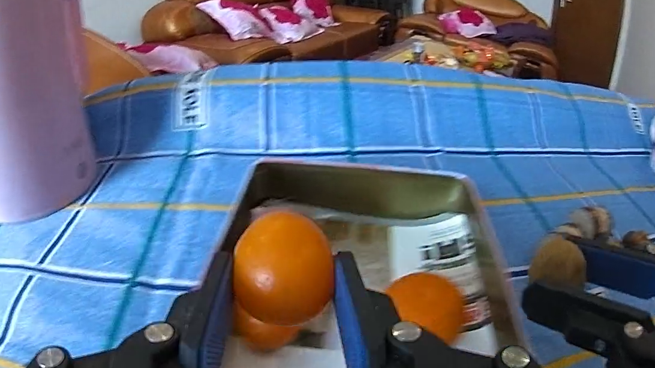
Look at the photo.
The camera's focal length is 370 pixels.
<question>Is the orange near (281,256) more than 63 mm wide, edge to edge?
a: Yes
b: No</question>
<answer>b</answer>
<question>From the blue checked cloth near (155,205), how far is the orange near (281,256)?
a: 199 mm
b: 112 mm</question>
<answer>a</answer>
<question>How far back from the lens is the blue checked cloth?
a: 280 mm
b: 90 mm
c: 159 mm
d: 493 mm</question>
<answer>a</answer>
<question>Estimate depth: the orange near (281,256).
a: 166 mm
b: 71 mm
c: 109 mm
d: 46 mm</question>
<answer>c</answer>
